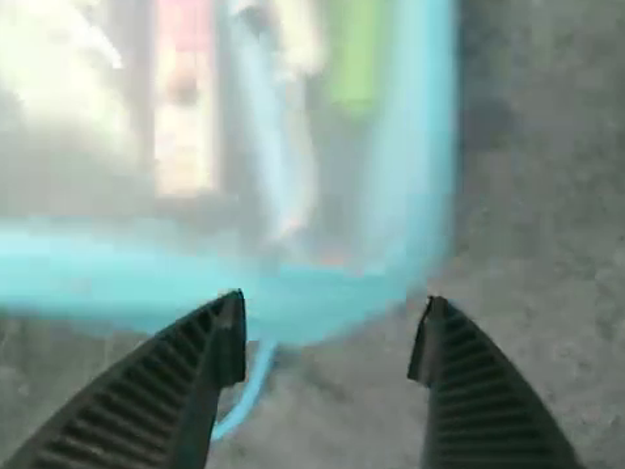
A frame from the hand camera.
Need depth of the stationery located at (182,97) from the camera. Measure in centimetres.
22.2 centimetres.
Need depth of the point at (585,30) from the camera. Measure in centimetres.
22.2 centimetres.
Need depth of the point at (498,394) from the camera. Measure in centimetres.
10.2 centimetres.
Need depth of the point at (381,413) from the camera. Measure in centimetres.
24.4 centimetres.
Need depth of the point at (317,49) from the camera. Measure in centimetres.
22.1 centimetres.
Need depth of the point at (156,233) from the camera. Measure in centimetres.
22.9 centimetres.
